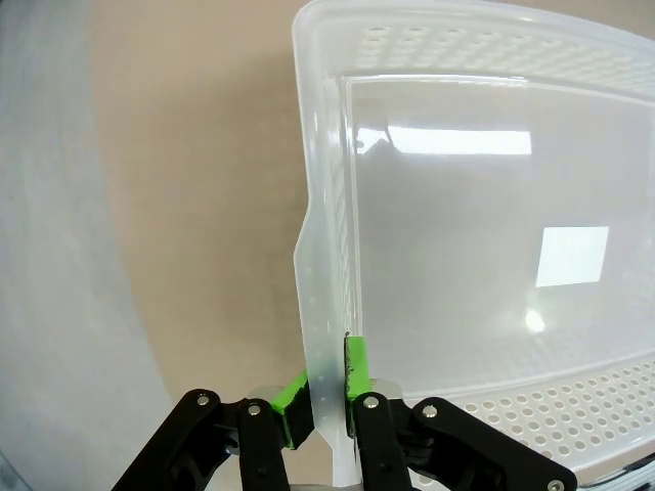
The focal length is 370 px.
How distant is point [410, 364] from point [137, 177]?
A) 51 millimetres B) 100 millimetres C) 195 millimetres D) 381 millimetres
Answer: C) 195 millimetres
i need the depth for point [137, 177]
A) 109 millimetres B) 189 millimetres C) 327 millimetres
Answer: B) 189 millimetres
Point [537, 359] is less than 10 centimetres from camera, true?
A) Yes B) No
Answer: B) No
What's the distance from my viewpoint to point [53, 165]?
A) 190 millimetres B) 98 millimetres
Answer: A) 190 millimetres
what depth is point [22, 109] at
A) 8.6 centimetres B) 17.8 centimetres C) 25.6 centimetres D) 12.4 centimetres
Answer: B) 17.8 centimetres
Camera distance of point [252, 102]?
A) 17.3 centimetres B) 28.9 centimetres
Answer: A) 17.3 centimetres
